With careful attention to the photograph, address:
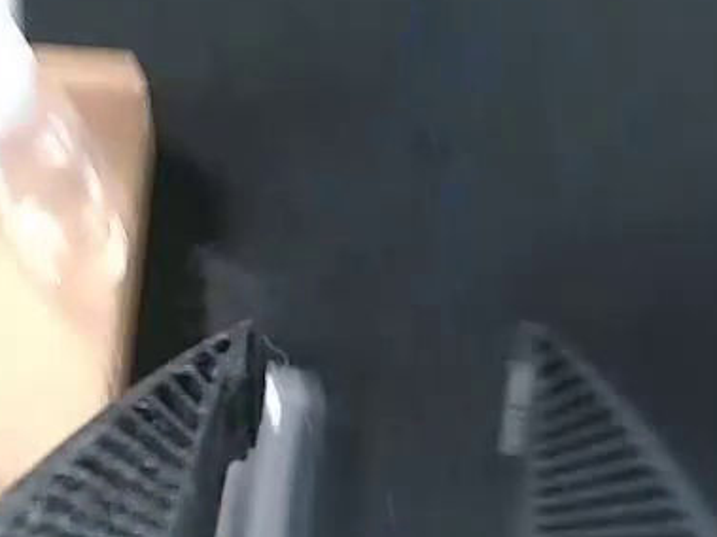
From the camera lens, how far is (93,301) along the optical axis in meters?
0.28

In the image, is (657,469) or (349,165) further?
(349,165)

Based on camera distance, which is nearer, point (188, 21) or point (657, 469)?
point (657, 469)

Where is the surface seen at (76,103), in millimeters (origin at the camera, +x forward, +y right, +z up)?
(264, -88, 52)

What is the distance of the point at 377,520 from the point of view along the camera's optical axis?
10.72 inches

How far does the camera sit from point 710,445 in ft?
0.94

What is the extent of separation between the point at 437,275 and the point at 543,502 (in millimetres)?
202

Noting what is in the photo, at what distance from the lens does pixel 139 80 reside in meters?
0.27

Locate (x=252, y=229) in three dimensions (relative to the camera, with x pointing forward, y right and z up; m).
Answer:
(0.292, -0.036, 0.013)

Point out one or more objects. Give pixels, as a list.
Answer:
- capped bottle (0, 127)

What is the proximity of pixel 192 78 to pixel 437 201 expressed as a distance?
0.326ft

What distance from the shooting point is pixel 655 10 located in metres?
0.33

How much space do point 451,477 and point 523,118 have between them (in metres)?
0.13

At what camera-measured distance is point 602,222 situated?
1.003ft

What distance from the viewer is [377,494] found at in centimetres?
27.4

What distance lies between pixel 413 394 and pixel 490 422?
0.03m

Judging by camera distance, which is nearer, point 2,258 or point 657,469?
point 657,469

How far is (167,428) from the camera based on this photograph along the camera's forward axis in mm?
104
